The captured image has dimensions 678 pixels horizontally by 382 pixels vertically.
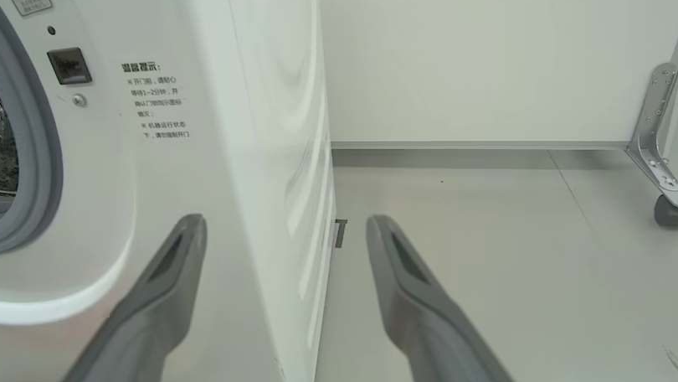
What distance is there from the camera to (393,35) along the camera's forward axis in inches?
31.86

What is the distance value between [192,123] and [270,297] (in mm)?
165

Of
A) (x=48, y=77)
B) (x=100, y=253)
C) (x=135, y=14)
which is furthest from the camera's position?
(x=100, y=253)

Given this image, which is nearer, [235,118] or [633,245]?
[235,118]

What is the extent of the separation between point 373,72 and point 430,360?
820 millimetres

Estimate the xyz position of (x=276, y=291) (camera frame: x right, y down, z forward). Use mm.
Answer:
(-56, 87, 348)

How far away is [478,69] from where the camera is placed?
0.837 meters

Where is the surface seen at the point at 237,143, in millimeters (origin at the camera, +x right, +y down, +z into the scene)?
(-65, -31, 251)

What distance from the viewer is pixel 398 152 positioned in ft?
3.507

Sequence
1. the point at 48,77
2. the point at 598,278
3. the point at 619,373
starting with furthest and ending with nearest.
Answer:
the point at 598,278 → the point at 619,373 → the point at 48,77

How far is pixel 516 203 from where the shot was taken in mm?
883

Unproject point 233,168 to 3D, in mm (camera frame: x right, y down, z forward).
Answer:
(-67, -15, 250)

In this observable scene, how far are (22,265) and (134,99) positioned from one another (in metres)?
0.253

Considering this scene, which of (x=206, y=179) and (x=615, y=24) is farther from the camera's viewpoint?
(x=615, y=24)

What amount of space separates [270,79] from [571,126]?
0.750 meters

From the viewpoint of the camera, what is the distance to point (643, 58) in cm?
81.6

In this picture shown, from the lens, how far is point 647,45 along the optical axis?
0.804 m

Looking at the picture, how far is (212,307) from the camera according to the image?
32.2 cm

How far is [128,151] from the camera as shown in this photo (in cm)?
24.3

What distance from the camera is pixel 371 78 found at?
0.855 m

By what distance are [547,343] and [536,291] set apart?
9.9 cm

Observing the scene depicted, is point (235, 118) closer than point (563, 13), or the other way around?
point (235, 118)

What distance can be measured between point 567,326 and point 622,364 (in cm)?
7.8
